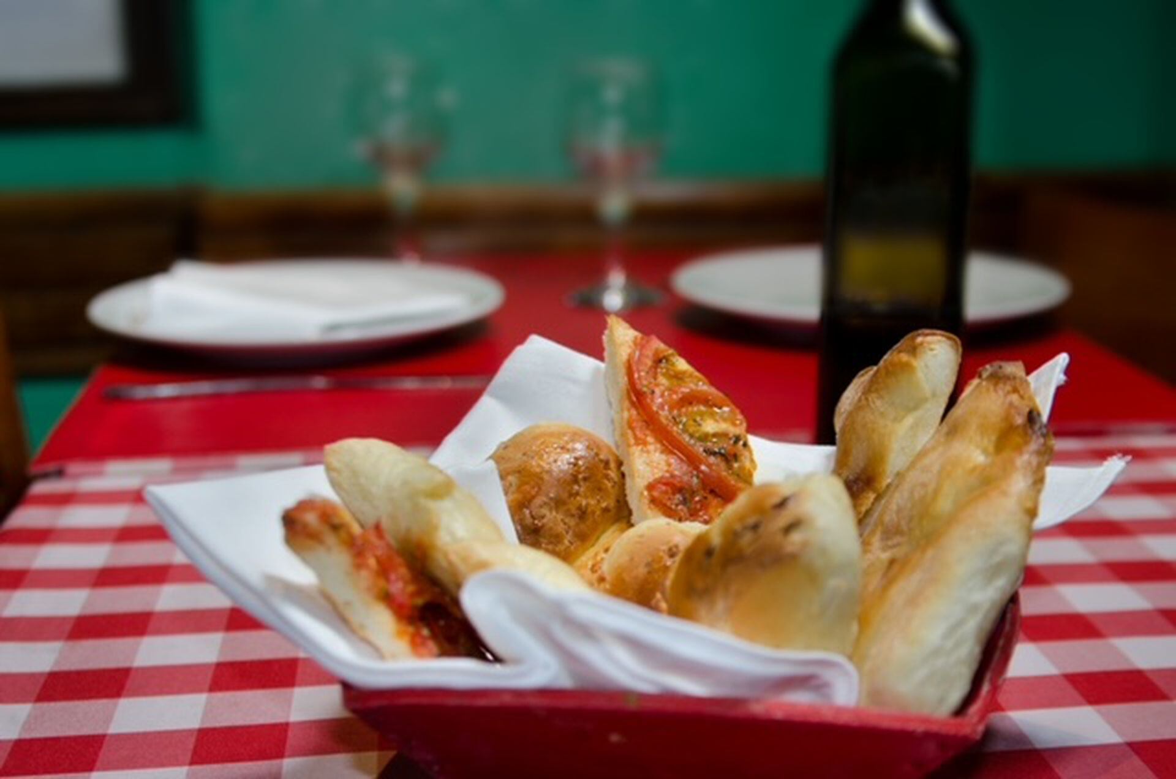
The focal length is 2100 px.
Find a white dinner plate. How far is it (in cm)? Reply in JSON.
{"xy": [326, 344], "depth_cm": 124.0}
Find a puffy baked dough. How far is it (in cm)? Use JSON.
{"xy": [949, 546], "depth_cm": 65.5}
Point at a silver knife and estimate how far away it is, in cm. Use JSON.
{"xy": [286, 386], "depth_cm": 121.3}
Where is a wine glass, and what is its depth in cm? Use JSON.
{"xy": [615, 161], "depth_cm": 154.9}
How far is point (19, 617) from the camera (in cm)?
87.4
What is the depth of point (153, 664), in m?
0.833
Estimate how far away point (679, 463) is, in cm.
75.5
